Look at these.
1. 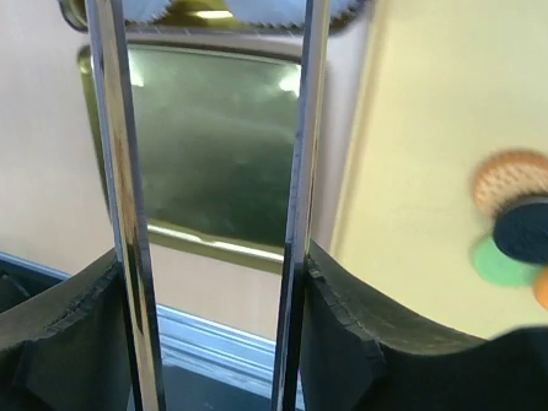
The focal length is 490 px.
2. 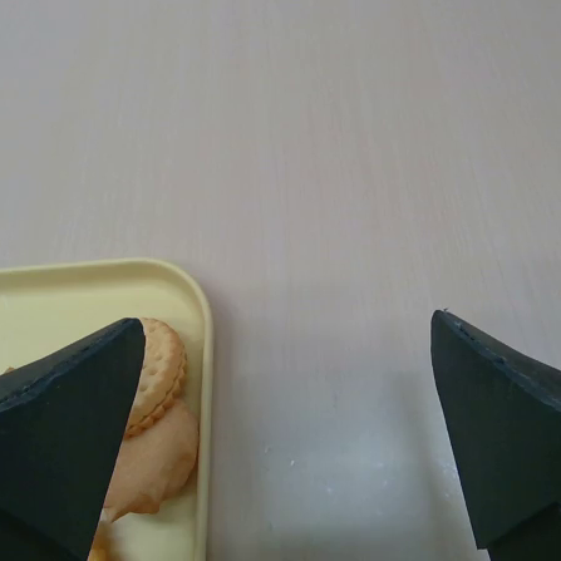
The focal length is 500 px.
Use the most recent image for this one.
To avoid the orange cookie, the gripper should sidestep right.
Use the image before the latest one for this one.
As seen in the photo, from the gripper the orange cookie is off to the right.
